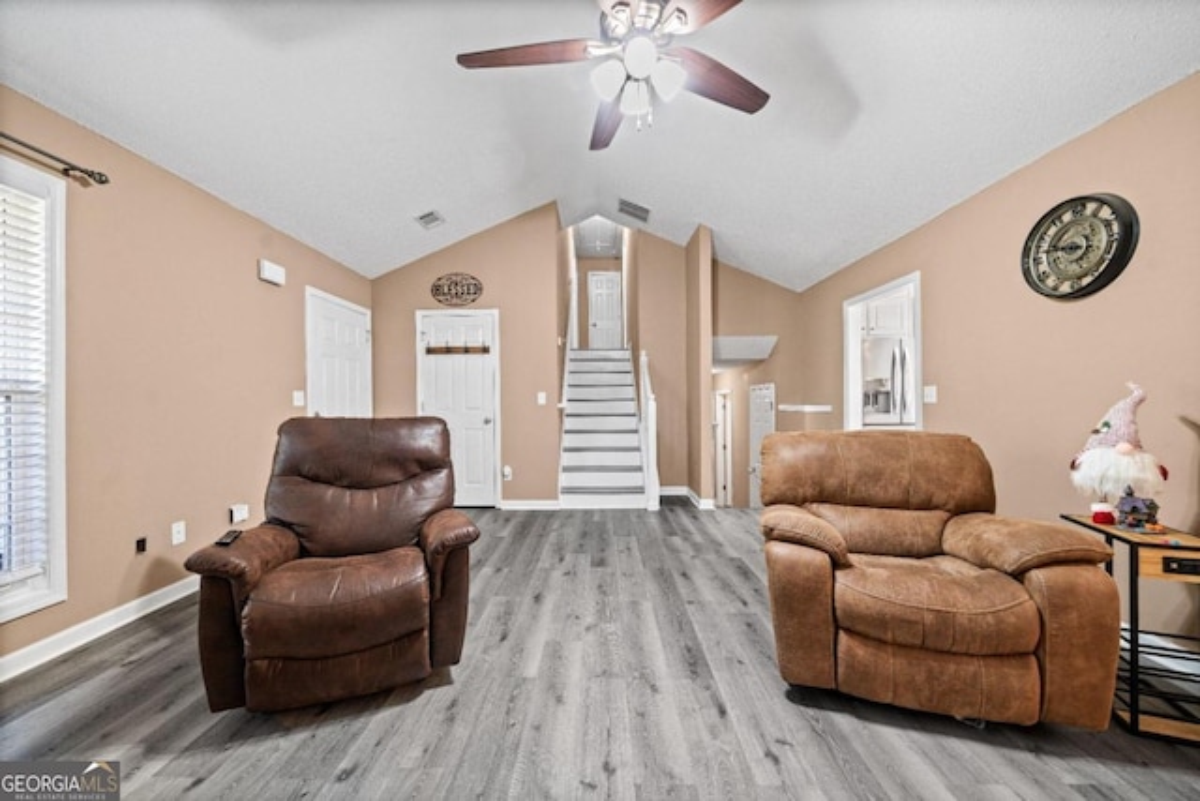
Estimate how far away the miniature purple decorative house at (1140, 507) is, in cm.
172.9
